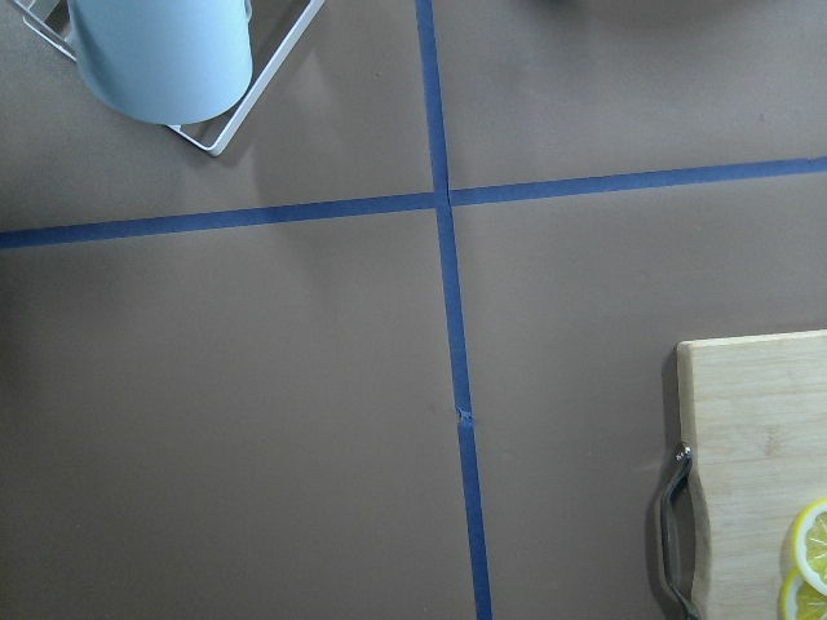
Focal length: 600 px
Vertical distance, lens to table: 14.3 inches
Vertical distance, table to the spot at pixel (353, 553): 0.0 inches
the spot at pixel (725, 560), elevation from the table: 0.7 inches
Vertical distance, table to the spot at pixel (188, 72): 4.2 inches
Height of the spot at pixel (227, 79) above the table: 3.7 inches
